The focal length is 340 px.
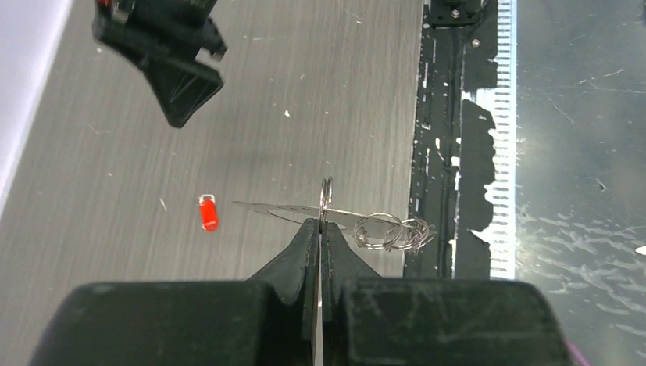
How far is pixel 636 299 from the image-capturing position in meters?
0.36

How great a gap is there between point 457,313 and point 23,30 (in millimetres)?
900

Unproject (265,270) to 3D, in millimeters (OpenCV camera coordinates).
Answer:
(-15, 22, 86)

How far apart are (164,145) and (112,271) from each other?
0.21 meters

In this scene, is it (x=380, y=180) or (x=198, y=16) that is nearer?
(x=198, y=16)

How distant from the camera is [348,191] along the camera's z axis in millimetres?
468

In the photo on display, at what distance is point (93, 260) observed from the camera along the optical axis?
0.53 metres

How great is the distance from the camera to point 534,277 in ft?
1.28

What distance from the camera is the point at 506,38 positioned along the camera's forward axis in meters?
0.47

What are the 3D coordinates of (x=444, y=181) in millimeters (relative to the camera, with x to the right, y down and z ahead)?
(160, -2, 442)

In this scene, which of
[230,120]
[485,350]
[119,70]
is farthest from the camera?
[119,70]

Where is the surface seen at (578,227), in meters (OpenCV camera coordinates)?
(0.302, 0.052, 0.393)

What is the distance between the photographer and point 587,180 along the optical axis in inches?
15.88

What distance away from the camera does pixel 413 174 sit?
45.4cm

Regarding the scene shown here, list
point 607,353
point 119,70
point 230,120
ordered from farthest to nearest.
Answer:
point 119,70 > point 230,120 > point 607,353

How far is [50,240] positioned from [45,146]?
0.18 meters

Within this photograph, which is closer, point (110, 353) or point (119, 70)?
point (110, 353)

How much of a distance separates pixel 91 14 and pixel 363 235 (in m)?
0.70

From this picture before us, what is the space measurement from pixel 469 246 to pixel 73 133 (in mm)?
686

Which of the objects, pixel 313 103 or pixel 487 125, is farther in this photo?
pixel 313 103

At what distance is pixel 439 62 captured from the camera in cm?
48.4

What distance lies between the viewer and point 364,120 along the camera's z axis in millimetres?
489

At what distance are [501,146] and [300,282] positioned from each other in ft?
1.42
